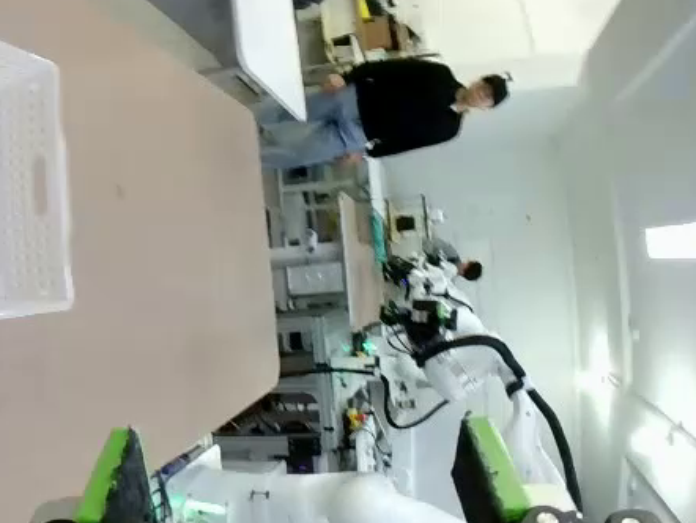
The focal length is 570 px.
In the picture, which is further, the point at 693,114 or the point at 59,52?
the point at 693,114

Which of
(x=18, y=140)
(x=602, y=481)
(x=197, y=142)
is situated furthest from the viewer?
(x=602, y=481)

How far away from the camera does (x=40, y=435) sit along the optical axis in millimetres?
458

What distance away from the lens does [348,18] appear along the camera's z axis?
12.616 feet

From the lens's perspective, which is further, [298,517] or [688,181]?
[688,181]

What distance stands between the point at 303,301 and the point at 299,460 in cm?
90.6

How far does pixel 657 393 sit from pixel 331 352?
77.09 inches

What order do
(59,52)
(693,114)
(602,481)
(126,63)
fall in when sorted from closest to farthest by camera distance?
(59,52) < (126,63) < (693,114) < (602,481)

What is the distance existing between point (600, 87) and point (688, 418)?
2253mm

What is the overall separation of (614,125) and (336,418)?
8.531ft

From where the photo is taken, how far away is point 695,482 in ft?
7.784

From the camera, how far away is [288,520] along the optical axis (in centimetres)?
96.1

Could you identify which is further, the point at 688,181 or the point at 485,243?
the point at 485,243

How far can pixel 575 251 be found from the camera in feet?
15.230

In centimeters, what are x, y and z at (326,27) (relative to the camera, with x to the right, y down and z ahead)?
(-12.4, -164.5, 379.3)

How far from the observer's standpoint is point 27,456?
1.429ft

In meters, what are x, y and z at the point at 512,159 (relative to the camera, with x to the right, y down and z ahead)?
(1.439, -0.872, 4.777)

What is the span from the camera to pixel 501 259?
15.940 ft

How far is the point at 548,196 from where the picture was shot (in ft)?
15.479

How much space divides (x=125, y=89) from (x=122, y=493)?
668 mm

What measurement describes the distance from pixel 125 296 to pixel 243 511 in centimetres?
54.8

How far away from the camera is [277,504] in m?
0.976

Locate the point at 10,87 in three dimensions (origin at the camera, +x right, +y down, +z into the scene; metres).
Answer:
(-0.291, -0.154, 0.420)
